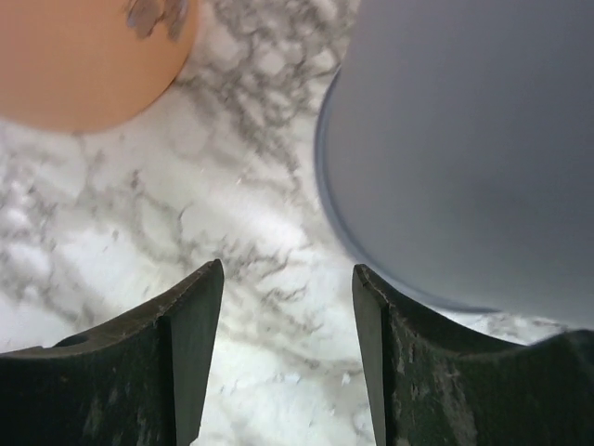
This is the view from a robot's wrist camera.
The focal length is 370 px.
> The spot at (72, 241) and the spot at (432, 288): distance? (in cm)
28.8
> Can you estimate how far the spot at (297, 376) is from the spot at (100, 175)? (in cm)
23.3
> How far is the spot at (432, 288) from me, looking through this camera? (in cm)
24.8
